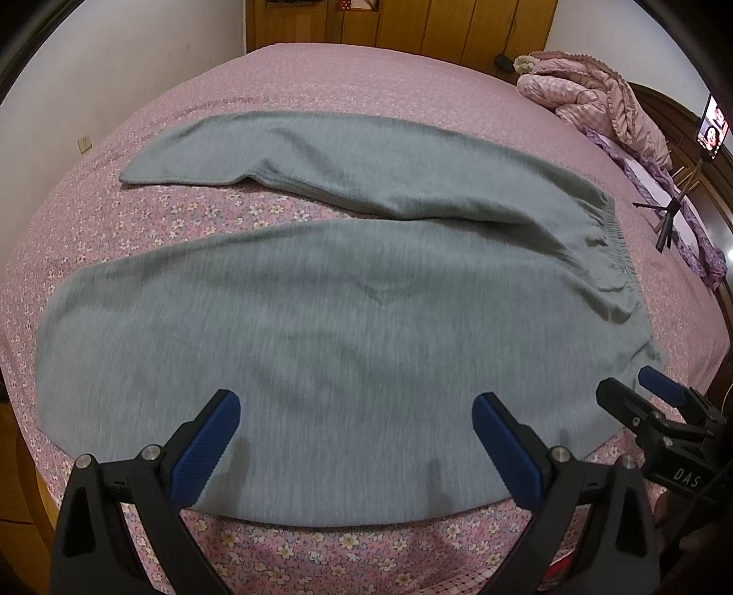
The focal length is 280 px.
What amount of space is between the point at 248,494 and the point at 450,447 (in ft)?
0.349

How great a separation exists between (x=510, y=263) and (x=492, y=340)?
63mm

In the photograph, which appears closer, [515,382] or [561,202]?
[515,382]

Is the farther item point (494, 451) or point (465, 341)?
point (465, 341)

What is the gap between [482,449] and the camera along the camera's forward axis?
13.2cm

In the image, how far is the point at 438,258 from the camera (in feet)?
0.569

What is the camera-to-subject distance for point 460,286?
168 mm

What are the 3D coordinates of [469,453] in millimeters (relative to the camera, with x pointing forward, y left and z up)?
(131, -62, -77)

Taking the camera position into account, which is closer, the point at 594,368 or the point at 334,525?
the point at 334,525

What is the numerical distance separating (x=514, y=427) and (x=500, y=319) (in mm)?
100

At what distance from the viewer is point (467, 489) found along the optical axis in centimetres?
12.1

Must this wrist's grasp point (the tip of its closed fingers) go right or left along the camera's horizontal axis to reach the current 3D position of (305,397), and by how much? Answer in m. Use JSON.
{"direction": "left", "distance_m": 0.025}

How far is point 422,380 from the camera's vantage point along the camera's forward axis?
14.5 centimetres

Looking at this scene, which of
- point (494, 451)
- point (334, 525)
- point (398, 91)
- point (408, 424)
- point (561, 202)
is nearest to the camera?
point (494, 451)

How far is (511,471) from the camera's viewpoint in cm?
6.9

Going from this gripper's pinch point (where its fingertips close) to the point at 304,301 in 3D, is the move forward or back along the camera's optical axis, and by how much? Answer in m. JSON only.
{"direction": "forward", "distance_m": 0.025}

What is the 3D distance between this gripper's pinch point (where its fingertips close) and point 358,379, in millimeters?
12

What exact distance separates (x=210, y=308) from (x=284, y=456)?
0.091 m

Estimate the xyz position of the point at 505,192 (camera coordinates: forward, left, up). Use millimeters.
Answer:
(235, -150, 119)

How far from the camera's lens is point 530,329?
0.534ft

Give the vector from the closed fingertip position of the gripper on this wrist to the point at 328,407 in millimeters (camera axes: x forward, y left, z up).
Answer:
(4, 13, -13)

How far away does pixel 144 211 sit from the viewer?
178 millimetres

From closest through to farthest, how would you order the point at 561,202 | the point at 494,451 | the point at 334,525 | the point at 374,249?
the point at 494,451 < the point at 334,525 < the point at 374,249 < the point at 561,202

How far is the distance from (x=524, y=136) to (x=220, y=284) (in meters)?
0.600

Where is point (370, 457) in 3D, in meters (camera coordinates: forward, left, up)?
(0.126, -0.007, -0.072)

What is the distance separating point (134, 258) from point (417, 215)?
0.205 meters

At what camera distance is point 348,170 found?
207 mm
